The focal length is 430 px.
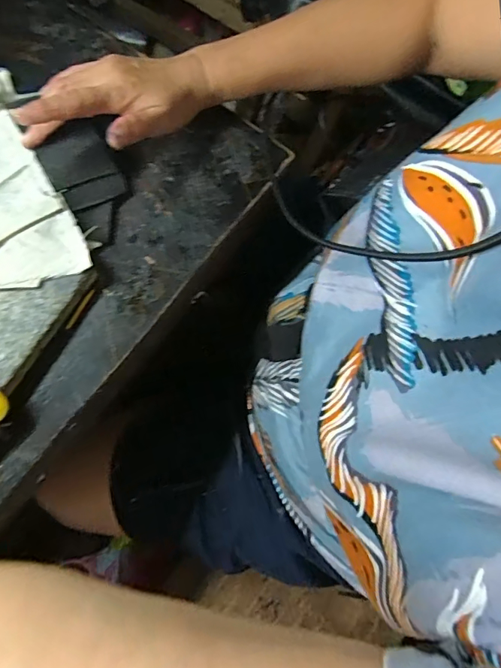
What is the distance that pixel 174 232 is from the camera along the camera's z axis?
335 millimetres

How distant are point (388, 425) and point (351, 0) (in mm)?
321

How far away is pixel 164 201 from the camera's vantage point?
0.339m

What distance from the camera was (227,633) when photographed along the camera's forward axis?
0.149 metres

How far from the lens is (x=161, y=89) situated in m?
0.303

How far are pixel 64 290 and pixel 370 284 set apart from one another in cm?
21.2

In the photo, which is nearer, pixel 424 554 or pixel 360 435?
pixel 424 554

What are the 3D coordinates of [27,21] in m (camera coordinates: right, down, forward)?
(-0.221, -0.311, 0.356)

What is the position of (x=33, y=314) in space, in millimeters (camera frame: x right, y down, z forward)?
(-154, -16, 290)

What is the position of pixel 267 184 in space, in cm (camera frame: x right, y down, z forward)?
(1.3, -13.1, 35.6)

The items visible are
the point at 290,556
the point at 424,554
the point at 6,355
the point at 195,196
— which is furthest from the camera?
the point at 290,556

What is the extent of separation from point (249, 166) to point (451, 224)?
0.176 m

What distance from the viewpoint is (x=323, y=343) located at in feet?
1.020

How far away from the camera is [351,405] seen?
248mm

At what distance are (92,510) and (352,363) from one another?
0.378m

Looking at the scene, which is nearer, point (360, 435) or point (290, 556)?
point (360, 435)

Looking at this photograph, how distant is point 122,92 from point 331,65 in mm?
174

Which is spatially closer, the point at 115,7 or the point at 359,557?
the point at 359,557

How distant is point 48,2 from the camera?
14.46 inches

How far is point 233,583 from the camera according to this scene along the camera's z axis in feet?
1.811

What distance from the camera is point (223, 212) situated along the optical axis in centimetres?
34.7

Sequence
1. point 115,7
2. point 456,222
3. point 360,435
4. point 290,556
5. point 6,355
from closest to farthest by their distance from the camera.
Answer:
point 360,435
point 456,222
point 6,355
point 290,556
point 115,7

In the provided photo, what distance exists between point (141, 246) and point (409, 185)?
0.197 m
